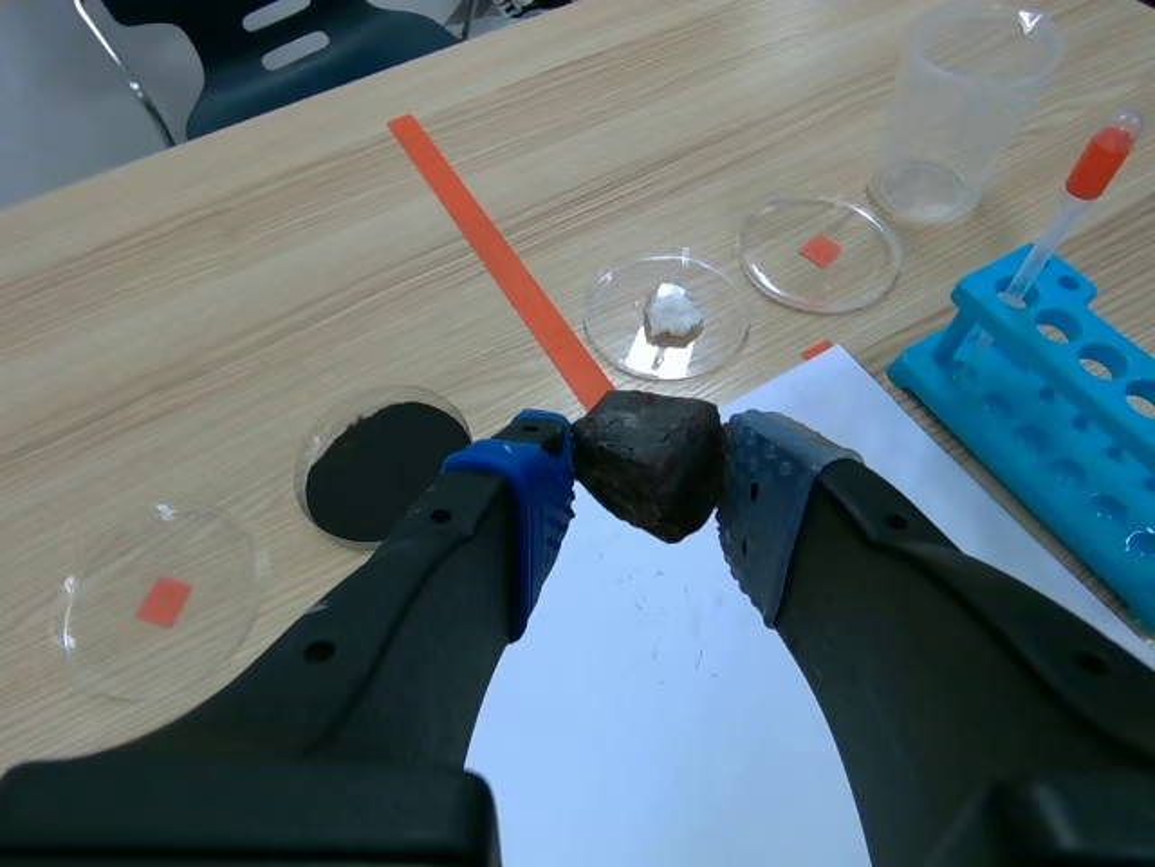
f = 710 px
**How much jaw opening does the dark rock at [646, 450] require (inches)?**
1.2 in

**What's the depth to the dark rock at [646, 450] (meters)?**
0.138 m

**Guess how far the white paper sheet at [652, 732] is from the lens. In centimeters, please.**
28.3 cm

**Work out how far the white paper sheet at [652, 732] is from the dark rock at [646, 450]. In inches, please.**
7.3 in

